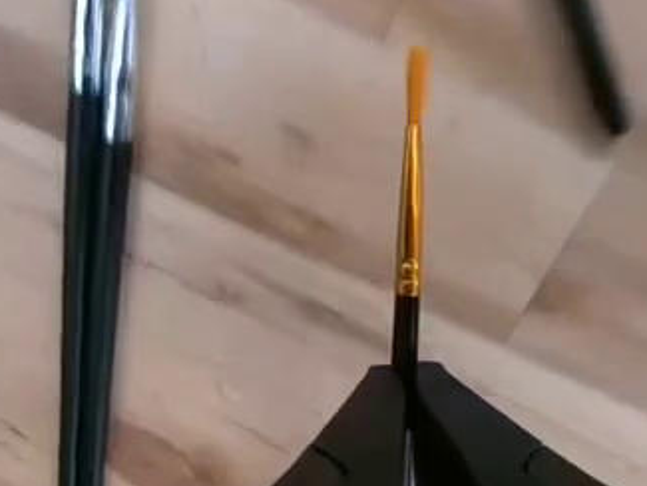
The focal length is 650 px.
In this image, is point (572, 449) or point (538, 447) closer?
point (538, 447)

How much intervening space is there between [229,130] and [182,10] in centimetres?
2.4

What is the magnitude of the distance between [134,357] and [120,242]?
28mm

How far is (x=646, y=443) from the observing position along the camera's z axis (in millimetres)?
138

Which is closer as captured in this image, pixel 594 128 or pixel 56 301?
pixel 594 128

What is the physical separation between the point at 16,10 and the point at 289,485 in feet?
0.362

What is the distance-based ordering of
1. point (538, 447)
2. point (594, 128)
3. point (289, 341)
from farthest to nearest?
point (289, 341) → point (594, 128) → point (538, 447)

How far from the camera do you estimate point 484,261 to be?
0.131 meters

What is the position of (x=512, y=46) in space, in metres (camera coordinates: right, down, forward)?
(0.035, -0.036, 0.119)

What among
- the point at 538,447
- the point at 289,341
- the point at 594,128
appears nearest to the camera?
the point at 538,447

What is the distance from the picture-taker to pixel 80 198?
0.448 feet

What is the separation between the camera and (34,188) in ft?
0.457

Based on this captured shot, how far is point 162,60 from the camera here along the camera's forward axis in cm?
12.8

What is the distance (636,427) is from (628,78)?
7.5 centimetres

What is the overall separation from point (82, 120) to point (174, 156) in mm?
19

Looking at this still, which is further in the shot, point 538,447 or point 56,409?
point 56,409

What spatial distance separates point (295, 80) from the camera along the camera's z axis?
126 millimetres

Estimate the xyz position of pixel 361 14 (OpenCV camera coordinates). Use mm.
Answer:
(7, -42, 121)

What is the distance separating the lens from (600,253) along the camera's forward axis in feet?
0.419

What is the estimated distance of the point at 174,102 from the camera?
0.130 m

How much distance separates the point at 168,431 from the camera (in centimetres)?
15.3

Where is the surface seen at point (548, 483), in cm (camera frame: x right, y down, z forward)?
(2.3, 2.4, 6.3)

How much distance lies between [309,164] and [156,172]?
32 millimetres
